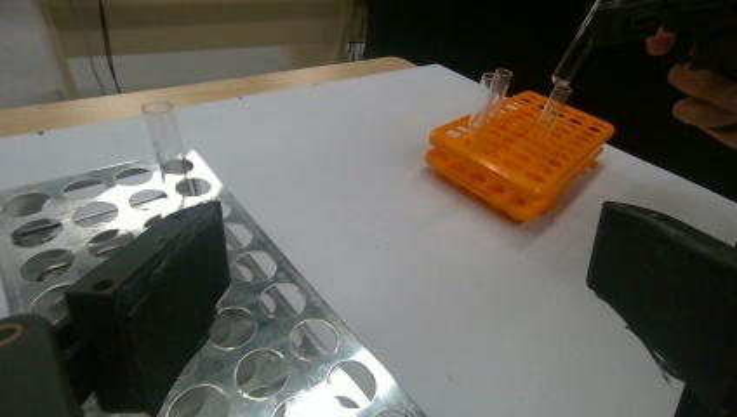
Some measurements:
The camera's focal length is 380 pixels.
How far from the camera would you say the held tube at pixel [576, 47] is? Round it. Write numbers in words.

twenty-eight centimetres

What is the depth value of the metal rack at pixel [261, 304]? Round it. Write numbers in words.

sixteen centimetres

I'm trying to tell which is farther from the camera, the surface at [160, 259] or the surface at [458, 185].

the surface at [458, 185]

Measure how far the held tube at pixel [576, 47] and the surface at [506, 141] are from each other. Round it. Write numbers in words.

twelve centimetres

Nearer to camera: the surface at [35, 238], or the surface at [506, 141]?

the surface at [35, 238]

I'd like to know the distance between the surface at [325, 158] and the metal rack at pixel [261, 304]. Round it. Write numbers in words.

twenty-five centimetres

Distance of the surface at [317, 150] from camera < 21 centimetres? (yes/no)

no

